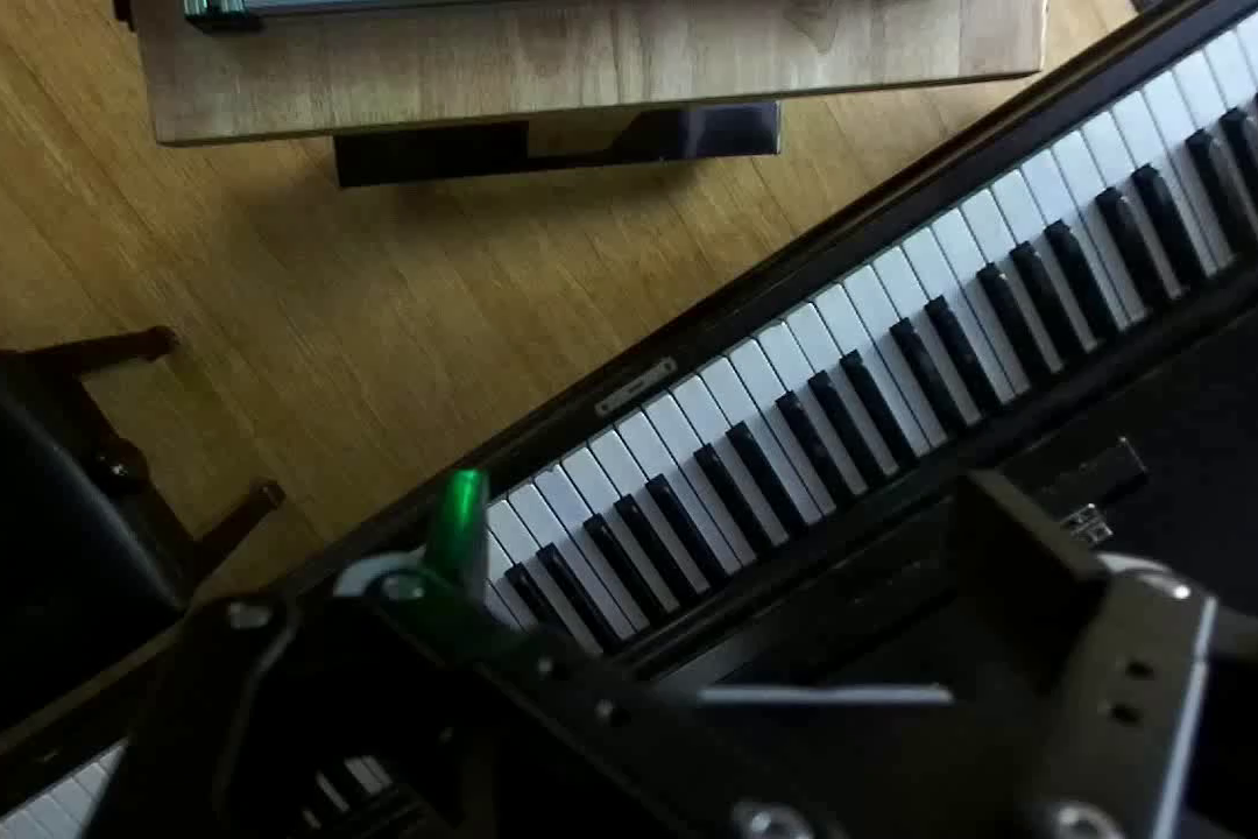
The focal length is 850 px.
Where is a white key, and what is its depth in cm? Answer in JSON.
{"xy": [891, 266], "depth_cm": 59.8}
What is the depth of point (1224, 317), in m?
0.598
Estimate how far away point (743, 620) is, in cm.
63.0
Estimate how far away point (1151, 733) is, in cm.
8.4
